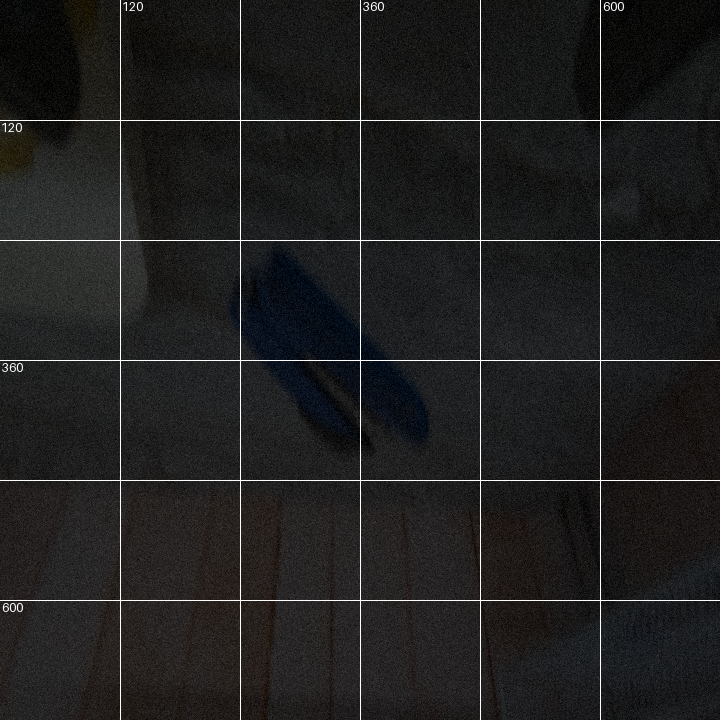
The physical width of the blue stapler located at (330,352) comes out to 5 centimeters.
